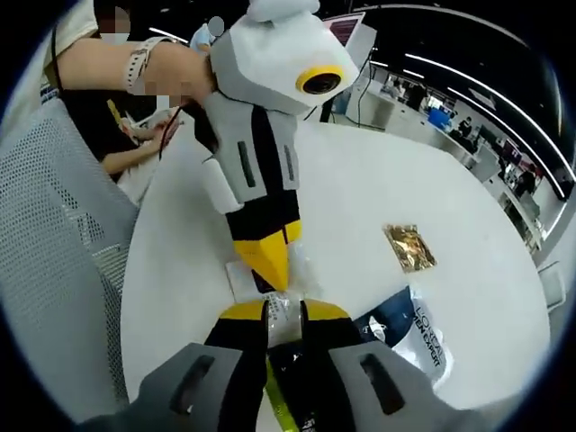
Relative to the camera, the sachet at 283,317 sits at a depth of 5 inches.
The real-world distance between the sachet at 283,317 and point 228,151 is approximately 4 inches.
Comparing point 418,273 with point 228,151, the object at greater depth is point 418,273.
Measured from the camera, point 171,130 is 13 inches away.
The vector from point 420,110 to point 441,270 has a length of 168 inches.
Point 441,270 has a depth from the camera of 7 inches.
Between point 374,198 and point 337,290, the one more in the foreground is point 337,290.
